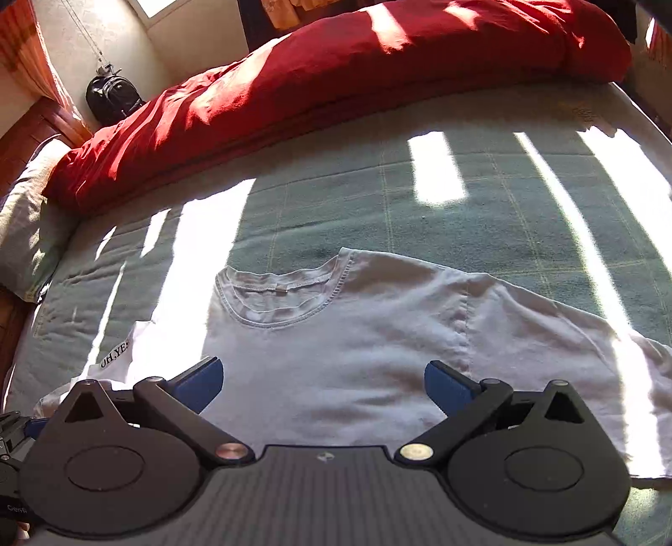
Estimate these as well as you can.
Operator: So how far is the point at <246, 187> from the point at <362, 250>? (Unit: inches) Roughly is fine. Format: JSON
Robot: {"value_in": 11}
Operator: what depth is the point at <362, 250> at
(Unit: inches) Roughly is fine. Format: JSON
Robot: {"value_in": 14}
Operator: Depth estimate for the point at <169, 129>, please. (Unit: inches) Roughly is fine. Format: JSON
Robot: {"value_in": 25}
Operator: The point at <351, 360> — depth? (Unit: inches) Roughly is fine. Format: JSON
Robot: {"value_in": 11}
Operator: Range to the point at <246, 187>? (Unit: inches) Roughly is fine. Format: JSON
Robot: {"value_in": 21}
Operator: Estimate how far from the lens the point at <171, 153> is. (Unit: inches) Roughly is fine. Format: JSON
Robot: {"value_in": 25}
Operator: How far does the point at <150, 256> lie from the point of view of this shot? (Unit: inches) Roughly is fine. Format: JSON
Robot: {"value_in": 21}
